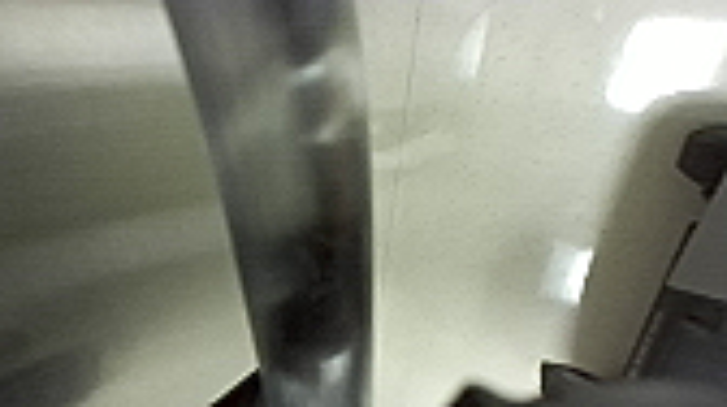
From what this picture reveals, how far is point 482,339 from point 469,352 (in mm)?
58

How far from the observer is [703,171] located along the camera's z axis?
49.5 cm

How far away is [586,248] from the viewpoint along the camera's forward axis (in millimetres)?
780

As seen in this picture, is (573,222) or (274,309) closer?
(274,309)

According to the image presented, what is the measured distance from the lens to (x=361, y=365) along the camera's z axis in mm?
109

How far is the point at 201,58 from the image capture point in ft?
0.27

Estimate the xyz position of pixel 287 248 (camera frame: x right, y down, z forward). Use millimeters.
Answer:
(-17, 11, 90)

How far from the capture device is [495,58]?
0.69 meters

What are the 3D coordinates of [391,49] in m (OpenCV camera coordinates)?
(0.055, -0.291, 0.737)

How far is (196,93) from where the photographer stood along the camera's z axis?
0.09m

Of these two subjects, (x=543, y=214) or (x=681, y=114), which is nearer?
(x=681, y=114)

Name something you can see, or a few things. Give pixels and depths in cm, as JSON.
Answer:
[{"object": "pale floor", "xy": [486, 218], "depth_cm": 82.1}]

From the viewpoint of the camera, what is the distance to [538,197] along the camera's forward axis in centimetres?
76.8

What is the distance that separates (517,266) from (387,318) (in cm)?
36.5

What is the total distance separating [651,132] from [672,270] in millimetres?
288

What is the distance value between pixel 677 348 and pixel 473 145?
0.44 m

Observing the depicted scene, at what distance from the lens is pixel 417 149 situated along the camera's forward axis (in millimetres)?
805

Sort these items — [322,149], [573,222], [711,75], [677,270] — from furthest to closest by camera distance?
[573,222], [711,75], [677,270], [322,149]
